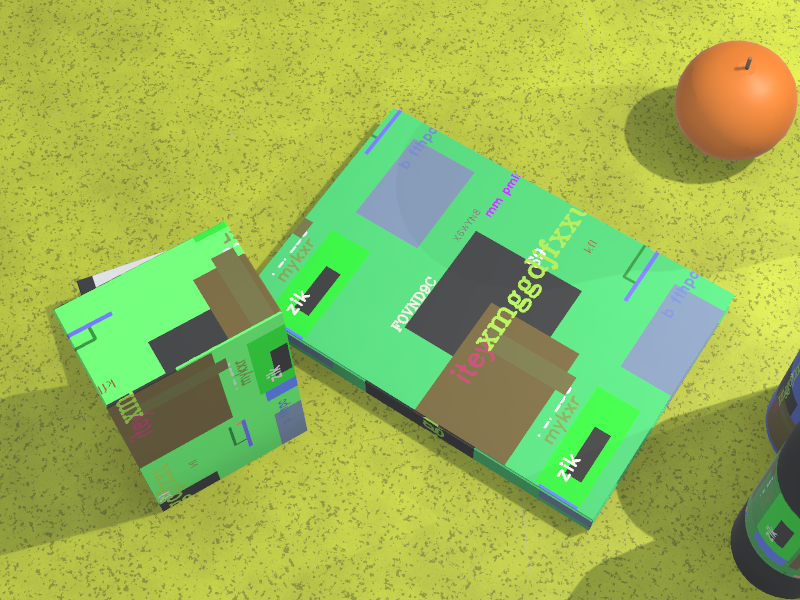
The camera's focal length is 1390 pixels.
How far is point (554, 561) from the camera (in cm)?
77.0
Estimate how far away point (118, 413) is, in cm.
65.7
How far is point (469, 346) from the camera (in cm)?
81.0
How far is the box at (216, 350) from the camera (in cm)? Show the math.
Physical span ≈ 9.3 cm
Endpoints: (108, 410), (282, 315)
Span in the image = √((282 - 108)² + (410 - 315)²) = 198 px
Distance from the camera = focal length × physical span / span in the image = 1390 × 9.3 / 198 = 65.3 cm
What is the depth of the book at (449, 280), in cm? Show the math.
Physical span ≈ 24.5 cm
Endpoints: (319, 200), (662, 413)
Span in the image = √((662 - 319)² + (413 - 200)²) = 404 px
Distance from the camera = focal length × physical span / span in the image = 1390 × 24.5 / 404 = 84.3 cm
